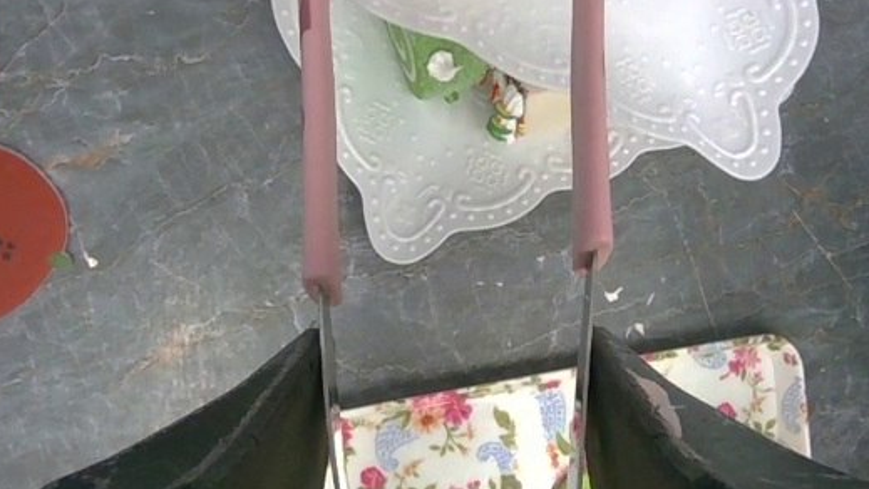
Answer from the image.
Input: In the left-right direction, how far is the red flower at (372, 478) from the fingers? Tell me briefly.
Output: Something like 4.6 centimeters left.
Input: What distance is the flowered tray at (456, 452) from the robot's fingertips? Tell me briefly.
Output: Around 25.0 centimeters to the flowered tray at (456, 452).
Input: Along the approach direction, how far must the gripper still advance to reach the red flower at (372, 478)? Tell me briefly.
Output: Roughly 6.9 centimeters ahead of the tips.
